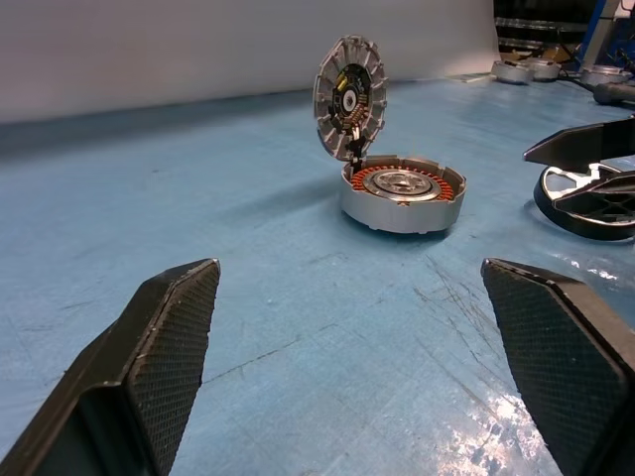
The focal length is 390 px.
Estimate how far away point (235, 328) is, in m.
0.20
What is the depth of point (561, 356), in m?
0.07
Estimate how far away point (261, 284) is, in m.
0.23
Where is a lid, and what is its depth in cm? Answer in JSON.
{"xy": [349, 89], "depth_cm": 29.0}
